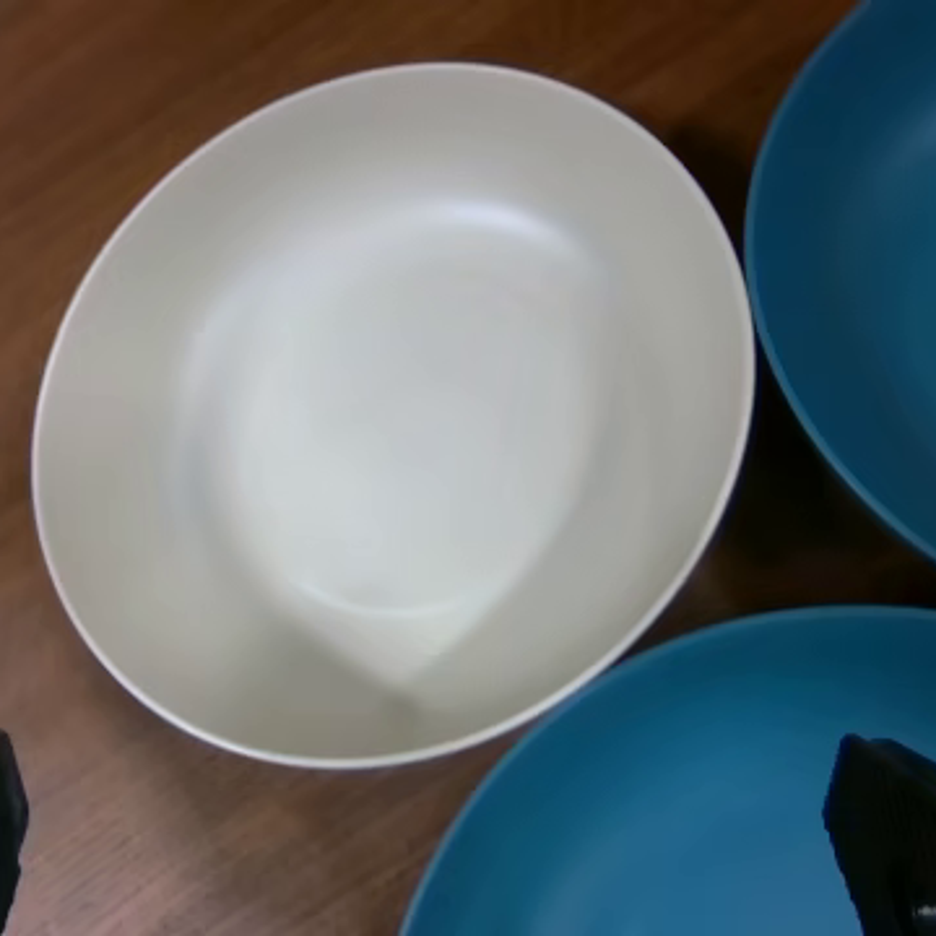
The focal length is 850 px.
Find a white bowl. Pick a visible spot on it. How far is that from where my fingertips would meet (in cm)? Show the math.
Where the fingertips would meet: at (445, 774), depth ≈ 9.5 cm
White bowl: at (399, 391), depth ≈ 27.6 cm
Forward = object depth - fingertip depth = 27.6 - 9.5 = 18.1 cm
Right of the fingertips ≈ -1.6 cm
Down from the fingertips ≈ -5.9 cm
Distance = √(forward² + right² + down²) = √(18.1² + (-1.6)² + (-5.9)²) = 19.1 cm
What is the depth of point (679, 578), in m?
0.185
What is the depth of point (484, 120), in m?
0.264
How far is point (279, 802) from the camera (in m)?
0.243
